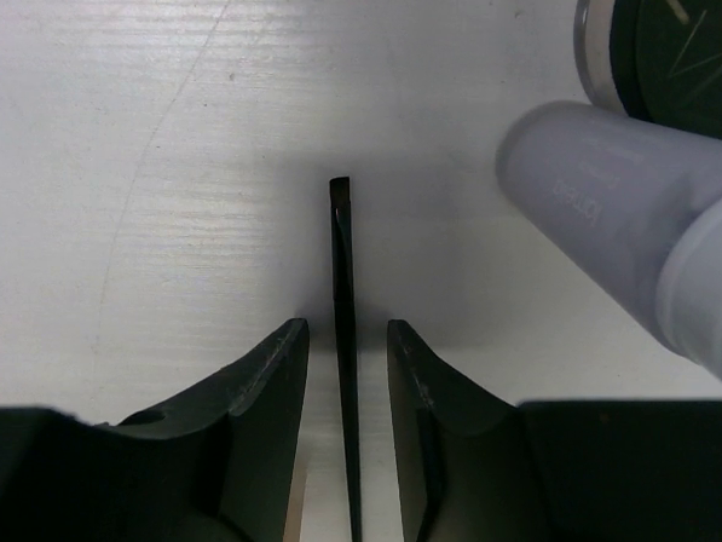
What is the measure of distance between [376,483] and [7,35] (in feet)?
0.58

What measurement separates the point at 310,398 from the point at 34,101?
115mm

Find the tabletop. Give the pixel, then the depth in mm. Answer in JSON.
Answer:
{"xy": [154, 157], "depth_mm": 122}

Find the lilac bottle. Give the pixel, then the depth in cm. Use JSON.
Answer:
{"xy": [612, 207], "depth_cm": 7.6}

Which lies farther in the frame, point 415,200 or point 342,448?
point 342,448

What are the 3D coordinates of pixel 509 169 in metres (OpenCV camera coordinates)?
(0.038, -0.026, 0.121)

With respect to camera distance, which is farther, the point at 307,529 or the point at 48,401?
the point at 307,529

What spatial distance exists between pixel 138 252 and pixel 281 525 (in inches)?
3.24

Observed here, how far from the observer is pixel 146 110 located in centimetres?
11.7

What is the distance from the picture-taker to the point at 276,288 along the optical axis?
0.14 meters

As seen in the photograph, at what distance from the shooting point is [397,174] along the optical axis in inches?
4.95

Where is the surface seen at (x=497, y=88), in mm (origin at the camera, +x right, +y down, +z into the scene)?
(34, -45, 116)

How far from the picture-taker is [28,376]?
0.15 m

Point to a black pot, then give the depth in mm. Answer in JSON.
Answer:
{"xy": [691, 38], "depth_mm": 89}

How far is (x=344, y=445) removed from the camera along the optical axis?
17.0 cm

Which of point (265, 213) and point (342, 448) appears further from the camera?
point (342, 448)

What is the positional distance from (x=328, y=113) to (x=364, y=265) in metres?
0.04

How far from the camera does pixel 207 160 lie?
123mm

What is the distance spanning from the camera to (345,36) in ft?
0.36

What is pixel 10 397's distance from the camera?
15.7 centimetres

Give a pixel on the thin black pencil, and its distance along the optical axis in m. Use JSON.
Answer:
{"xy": [344, 340], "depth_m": 0.148}
